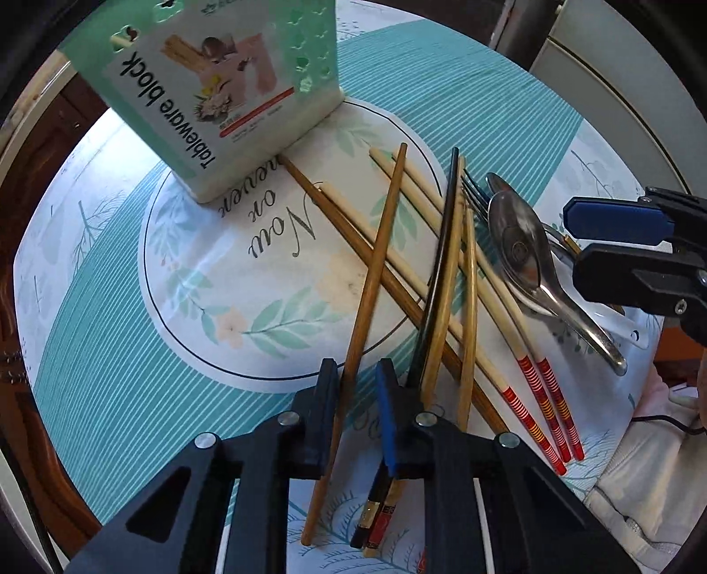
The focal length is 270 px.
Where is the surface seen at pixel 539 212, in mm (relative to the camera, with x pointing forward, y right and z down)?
(148, 131, -60)

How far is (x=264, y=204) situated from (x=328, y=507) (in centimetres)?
18.1

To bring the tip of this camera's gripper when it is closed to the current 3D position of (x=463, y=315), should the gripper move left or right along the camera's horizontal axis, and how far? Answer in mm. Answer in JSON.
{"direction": "right", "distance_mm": 61}

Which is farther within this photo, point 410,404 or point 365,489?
point 365,489

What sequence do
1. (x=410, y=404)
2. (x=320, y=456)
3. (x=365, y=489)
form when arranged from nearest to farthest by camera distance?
(x=320, y=456), (x=410, y=404), (x=365, y=489)

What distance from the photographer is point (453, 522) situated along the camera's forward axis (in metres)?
0.043

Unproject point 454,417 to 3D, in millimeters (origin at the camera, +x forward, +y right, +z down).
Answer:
(128, 56, 63)

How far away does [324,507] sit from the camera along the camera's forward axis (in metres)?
0.120

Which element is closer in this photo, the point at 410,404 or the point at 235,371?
the point at 410,404

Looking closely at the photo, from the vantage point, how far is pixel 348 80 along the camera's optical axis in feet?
0.558

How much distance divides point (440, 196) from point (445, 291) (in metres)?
0.059

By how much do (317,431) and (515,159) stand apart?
211 millimetres

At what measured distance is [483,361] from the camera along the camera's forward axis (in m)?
0.131

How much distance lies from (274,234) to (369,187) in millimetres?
61

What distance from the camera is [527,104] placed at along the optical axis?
0.167m

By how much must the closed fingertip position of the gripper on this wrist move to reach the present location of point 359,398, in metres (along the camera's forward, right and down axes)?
(0.001, 0.005, 0.016)

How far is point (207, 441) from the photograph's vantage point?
64 mm

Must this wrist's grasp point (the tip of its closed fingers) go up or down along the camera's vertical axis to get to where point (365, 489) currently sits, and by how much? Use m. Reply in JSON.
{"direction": "down", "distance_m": 0.070}

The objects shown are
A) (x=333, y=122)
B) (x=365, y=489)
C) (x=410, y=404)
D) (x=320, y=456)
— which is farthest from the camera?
(x=333, y=122)

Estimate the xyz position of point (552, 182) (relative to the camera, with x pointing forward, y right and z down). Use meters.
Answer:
(0.152, 0.156, -0.090)

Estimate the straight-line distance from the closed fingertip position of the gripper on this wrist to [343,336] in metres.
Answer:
0.018

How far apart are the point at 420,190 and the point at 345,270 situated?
67 millimetres

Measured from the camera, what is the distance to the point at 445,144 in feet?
0.515

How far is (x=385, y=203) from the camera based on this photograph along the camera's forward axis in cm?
14.7

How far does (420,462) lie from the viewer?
0.068 metres

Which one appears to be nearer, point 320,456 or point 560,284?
point 320,456

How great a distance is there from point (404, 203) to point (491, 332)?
8.8 cm
